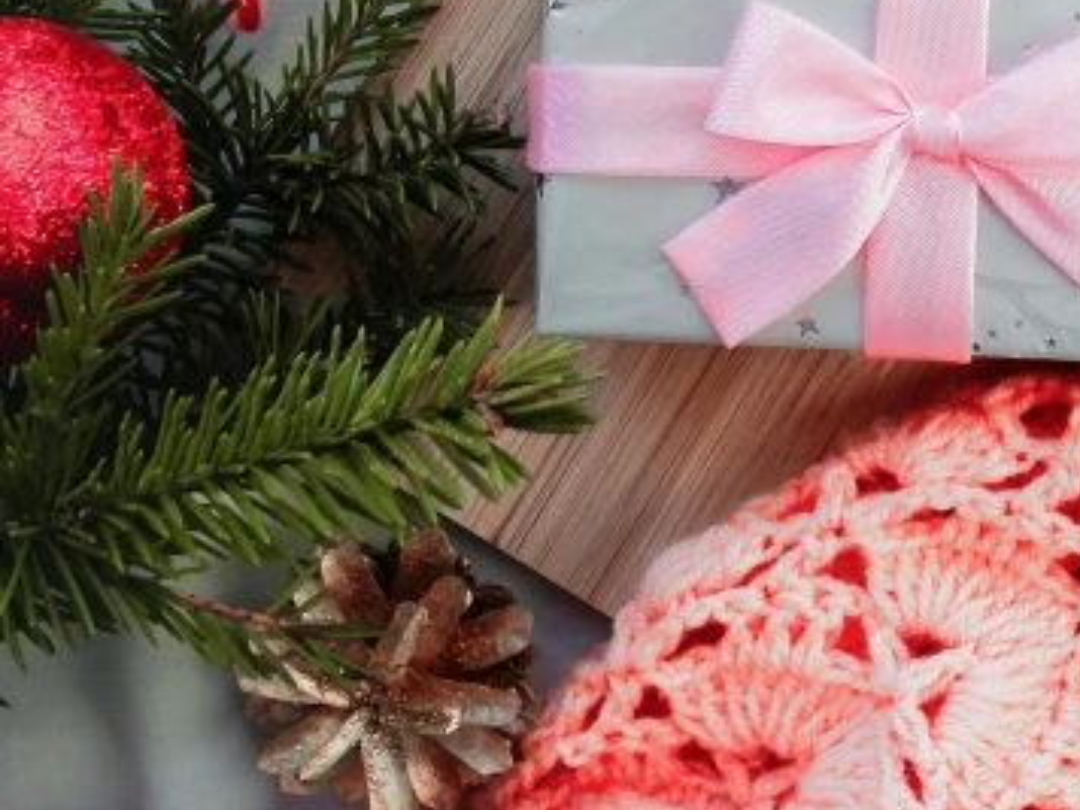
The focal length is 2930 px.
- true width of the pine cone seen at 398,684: 4.3 cm
